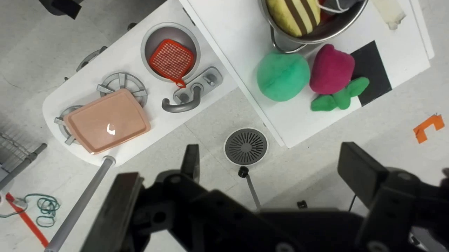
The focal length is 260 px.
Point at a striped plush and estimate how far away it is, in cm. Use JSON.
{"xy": [294, 15], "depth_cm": 29.1}
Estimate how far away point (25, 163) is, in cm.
116.7
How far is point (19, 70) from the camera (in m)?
1.129
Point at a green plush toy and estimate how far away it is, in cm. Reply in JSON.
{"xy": [283, 76], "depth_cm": 31.5}
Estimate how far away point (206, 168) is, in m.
1.414
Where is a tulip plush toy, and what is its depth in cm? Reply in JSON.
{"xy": [332, 70], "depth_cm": 33.0}
